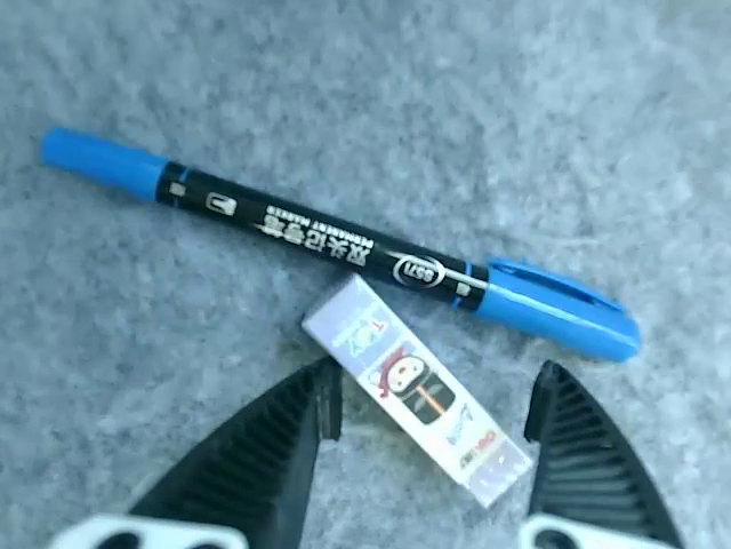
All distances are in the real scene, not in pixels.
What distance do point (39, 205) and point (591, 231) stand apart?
13.3 cm

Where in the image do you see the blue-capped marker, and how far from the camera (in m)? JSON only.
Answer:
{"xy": [331, 246], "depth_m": 0.118}

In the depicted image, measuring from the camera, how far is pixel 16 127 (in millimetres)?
118

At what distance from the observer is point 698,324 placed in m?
0.136

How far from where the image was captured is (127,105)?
12.0 centimetres

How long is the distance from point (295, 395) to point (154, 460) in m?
0.046

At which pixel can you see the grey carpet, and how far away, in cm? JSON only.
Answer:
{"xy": [103, 343], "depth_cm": 12.4}

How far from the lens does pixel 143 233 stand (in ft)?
0.402

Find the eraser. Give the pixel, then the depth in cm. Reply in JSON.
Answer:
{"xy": [417, 390], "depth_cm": 11.6}

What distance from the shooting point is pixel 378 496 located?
13.3 centimetres

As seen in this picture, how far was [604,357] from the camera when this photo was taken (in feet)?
0.417

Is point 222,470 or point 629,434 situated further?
point 629,434

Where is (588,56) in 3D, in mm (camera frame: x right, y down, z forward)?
(52, -54, 128)

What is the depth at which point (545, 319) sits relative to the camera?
0.403ft

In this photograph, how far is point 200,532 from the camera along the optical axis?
7.3cm

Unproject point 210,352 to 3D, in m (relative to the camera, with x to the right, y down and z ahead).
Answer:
(-0.041, 0.019, 0.126)

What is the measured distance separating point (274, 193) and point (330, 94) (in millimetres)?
27

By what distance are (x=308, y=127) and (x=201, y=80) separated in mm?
27
